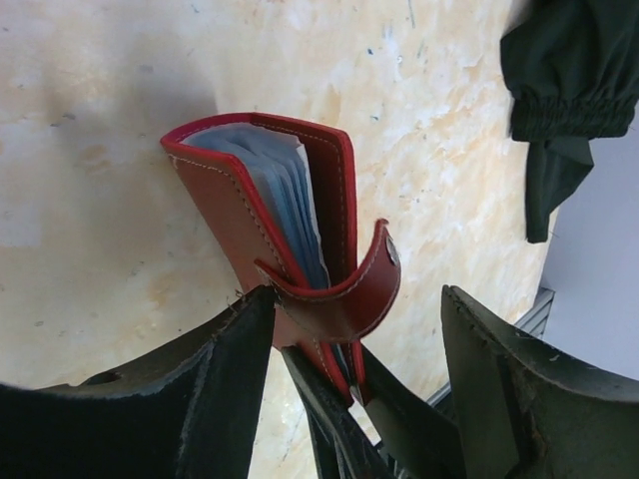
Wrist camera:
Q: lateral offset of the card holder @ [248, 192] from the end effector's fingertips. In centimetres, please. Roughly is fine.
3 cm left
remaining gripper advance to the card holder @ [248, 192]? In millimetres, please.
6 mm
